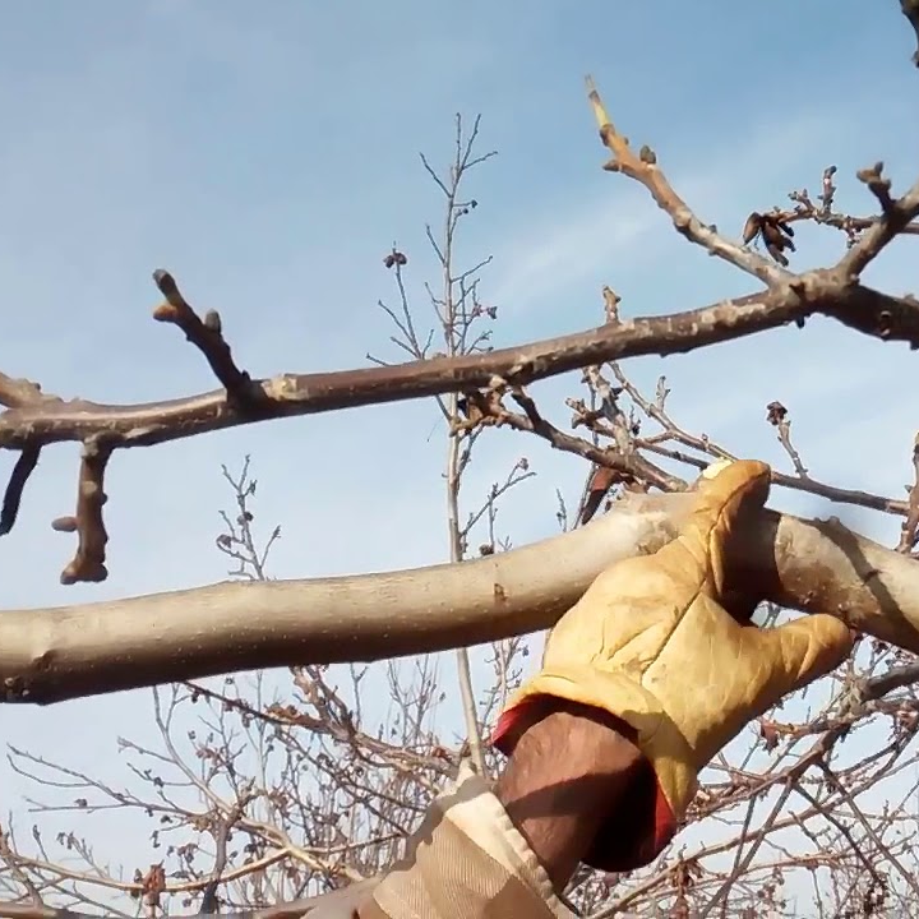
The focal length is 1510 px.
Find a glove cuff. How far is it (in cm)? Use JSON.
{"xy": [651, 780], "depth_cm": 73.0}
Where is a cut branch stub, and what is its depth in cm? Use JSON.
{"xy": [207, 342], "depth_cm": 59.9}
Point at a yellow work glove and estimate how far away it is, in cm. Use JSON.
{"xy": [677, 659], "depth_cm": 74.9}
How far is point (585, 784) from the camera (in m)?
0.704
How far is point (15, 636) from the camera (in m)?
0.710
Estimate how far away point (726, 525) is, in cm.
81.6
